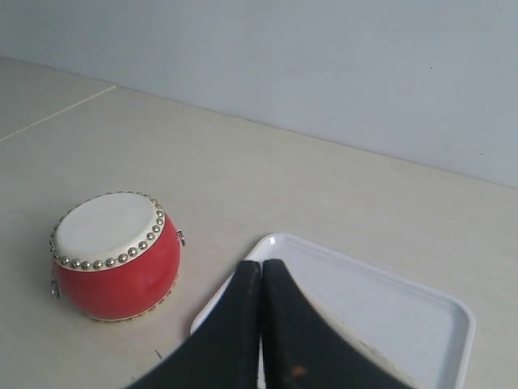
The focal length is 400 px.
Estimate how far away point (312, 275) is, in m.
0.492
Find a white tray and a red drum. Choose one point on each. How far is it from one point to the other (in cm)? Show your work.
White tray: at (422, 327), depth ≈ 42.7 cm
Red drum: at (116, 245), depth ≈ 41.0 cm
Offset across the image ≈ 33.1 cm
Depth offset = 42.7 - 41.0 = 1.7 cm
Total distance = sqrt(offset across the image^2 + depth offset^2) = sqrt(33.1^2 + 1.7^2) = 33.1 cm
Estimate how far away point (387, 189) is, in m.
0.622
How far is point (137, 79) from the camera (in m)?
0.978
